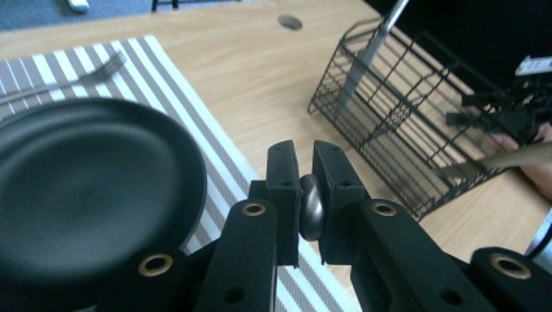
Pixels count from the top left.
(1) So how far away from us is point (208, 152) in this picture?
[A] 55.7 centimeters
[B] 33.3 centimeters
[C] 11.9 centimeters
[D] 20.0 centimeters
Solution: [B] 33.3 centimeters
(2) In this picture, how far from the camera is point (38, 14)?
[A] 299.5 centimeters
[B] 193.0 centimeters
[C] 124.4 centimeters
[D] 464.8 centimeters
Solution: [C] 124.4 centimeters
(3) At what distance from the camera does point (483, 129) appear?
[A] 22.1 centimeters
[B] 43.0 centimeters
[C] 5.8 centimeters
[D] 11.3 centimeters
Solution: [B] 43.0 centimeters
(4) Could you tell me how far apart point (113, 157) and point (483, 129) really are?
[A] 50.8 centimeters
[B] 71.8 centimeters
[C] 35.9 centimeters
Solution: [A] 50.8 centimeters
